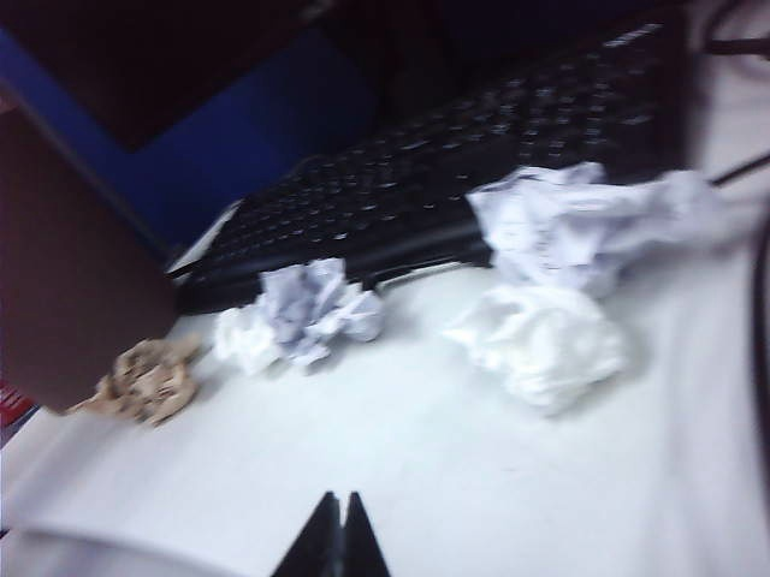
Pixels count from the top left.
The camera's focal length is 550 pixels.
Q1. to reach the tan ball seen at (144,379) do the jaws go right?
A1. No.

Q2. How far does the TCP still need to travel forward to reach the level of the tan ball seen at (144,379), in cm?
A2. Approx. 21.5 cm.

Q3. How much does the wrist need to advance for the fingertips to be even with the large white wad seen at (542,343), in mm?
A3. Approx. 84 mm.

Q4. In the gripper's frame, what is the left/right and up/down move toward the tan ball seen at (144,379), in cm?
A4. 16.1 cm left and 16.3 cm down.

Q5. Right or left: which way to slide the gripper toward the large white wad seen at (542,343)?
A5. Right.

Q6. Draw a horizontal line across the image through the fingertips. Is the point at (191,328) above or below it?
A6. Above.

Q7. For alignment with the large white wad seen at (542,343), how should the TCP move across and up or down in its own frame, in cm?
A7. 5.7 cm right and 2.9 cm down.

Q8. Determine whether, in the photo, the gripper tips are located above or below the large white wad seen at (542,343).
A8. Below.

